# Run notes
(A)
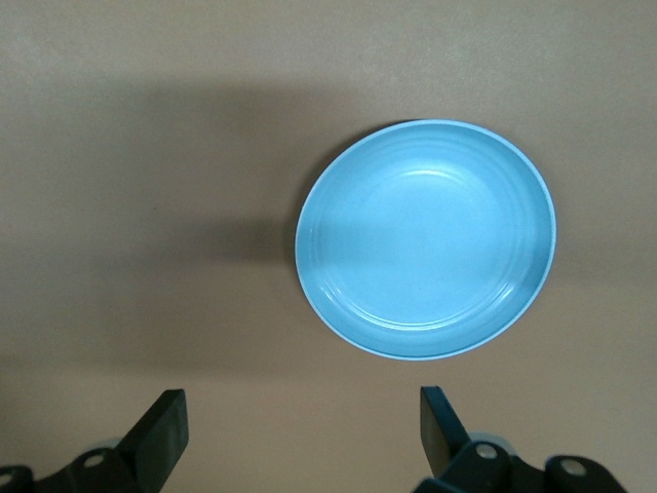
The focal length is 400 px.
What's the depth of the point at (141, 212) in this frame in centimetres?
32.3 centimetres
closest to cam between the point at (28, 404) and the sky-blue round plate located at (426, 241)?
the sky-blue round plate located at (426, 241)
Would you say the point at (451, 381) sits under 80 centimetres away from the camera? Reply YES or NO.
YES
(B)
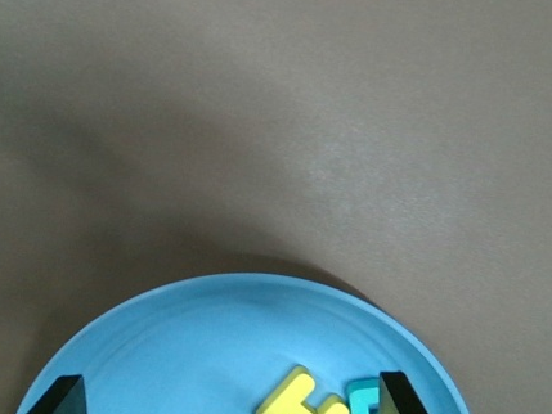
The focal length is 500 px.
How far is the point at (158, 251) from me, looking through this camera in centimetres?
21.0 centimetres
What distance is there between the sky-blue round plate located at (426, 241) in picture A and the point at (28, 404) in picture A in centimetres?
43.0 centimetres
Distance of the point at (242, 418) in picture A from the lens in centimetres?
40.3 centimetres
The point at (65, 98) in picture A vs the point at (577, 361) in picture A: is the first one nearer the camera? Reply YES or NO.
YES
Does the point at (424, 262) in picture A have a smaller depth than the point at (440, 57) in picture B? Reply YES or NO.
NO
